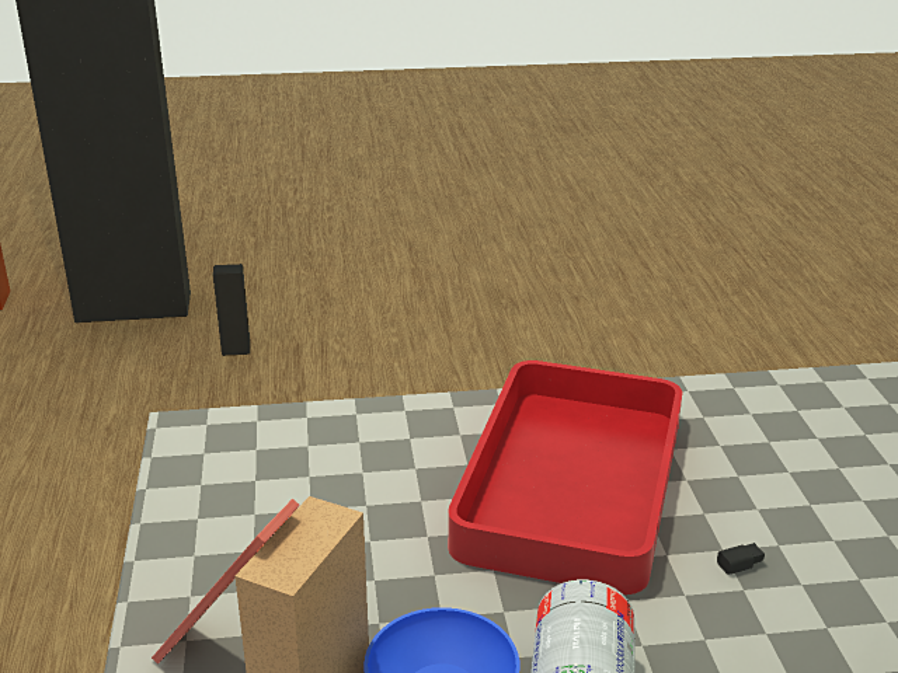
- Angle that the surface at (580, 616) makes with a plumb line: 82 deg
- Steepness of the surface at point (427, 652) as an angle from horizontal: 34 deg
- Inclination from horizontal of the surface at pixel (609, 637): 27 deg
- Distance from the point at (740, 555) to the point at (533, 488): 200 mm
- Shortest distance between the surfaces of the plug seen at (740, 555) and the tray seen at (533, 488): 53 mm
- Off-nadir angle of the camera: 60 deg
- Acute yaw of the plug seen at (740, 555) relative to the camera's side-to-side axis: 22 deg
